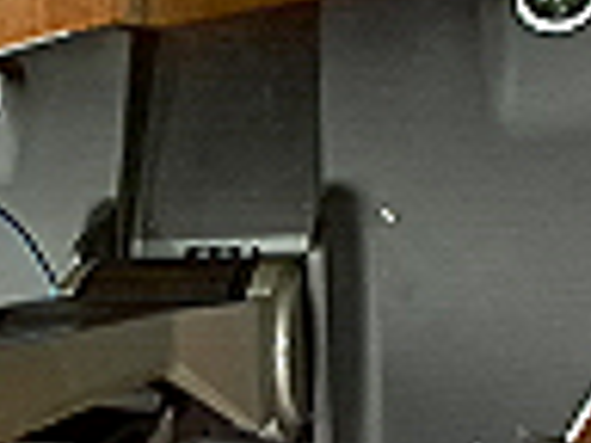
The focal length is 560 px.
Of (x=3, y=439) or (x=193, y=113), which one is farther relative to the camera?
(x=193, y=113)

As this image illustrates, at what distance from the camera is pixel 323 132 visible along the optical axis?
44.3 cm

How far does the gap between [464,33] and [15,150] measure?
0.43 metres

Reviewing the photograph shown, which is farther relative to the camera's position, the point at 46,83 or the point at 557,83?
the point at 46,83

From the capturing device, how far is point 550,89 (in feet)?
1.30

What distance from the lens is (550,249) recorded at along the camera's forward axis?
0.38m

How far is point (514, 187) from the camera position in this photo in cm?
39.2

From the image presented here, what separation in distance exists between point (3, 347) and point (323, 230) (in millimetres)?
269

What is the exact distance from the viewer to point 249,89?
1.598ft

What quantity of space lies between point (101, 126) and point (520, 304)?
38.3cm

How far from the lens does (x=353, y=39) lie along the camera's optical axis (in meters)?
0.45

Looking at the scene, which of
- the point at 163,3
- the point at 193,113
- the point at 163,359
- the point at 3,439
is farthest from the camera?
the point at 163,3

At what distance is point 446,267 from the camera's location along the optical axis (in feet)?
1.29

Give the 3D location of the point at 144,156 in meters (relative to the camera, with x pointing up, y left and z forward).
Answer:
(0.061, 0.141, 0.512)

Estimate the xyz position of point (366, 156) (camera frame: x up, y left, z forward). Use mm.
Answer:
(50, -54, 426)

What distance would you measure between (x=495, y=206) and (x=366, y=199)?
0.293 ft

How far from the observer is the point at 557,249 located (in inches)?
14.88

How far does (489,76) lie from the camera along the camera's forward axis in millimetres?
410

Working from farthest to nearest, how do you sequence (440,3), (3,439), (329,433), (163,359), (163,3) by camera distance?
(163,3), (440,3), (329,433), (163,359), (3,439)

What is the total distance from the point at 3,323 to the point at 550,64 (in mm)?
381

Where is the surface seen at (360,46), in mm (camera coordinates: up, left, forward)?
(141, -52, 446)

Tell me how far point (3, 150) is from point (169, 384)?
0.39 m

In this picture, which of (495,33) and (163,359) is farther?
(495,33)
